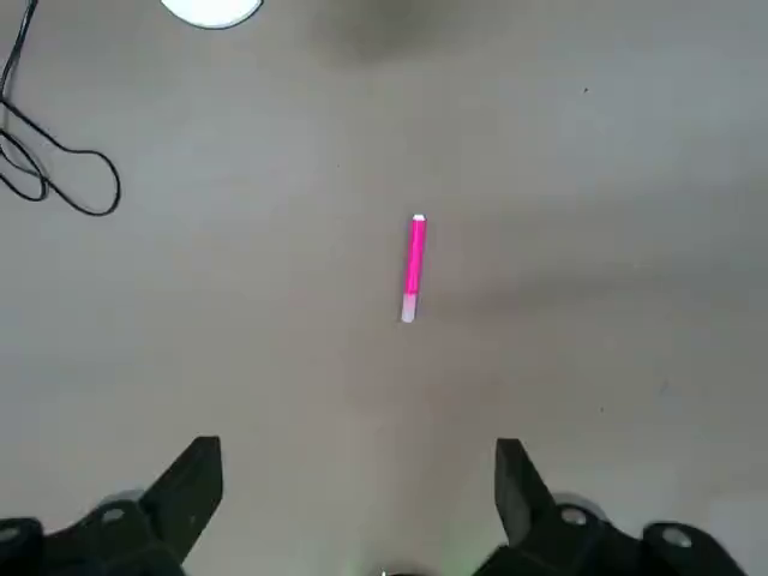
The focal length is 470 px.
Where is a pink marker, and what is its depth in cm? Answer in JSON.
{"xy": [420, 221], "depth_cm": 55.2}
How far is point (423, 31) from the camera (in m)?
0.517
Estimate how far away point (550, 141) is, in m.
0.544
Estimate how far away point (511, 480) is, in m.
0.118
